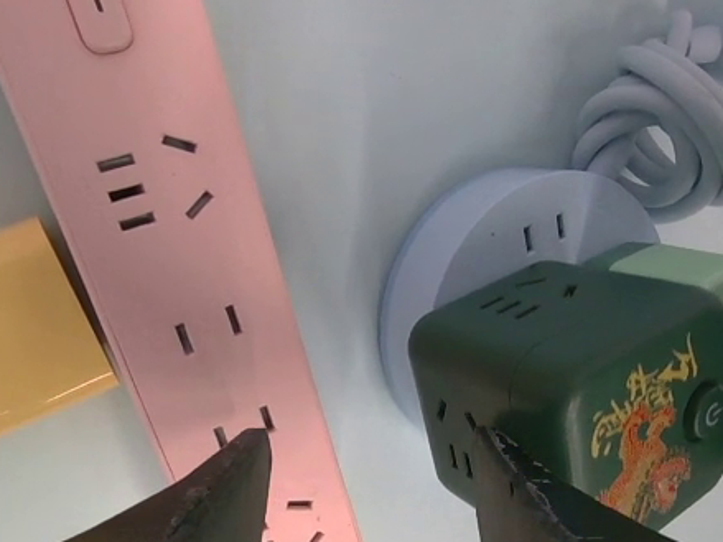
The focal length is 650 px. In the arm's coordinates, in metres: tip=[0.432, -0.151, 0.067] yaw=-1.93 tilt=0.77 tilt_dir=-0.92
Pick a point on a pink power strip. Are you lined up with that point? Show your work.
Pink power strip: at (104, 56)
Spot straight below the gripper: (313, 404)
Offset right in the image: about -0.046 m
Offset up in the image: about 0.084 m
Image right, in the arm's axes = (cos(yaw), sin(yaw)) = (cos(-1.93), sin(-1.93)) = (-0.352, -0.936)
Image up, in the arm's axes = (-sin(yaw), cos(yaw)) = (0.936, -0.352)
Move = offset right * image right + offset up * image up = -0.046 * (-0.352, -0.936) + 0.084 * (0.936, -0.352) = (0.095, 0.013) m
Target = tip + move = (0.432, -0.151) + (0.095, 0.013) = (0.527, -0.138) m
Length of the move = sqrt(0.095^2 + 0.013^2) = 0.096 m
Lined up (within 0.02 m)? 0.096 >= 0.02, so no
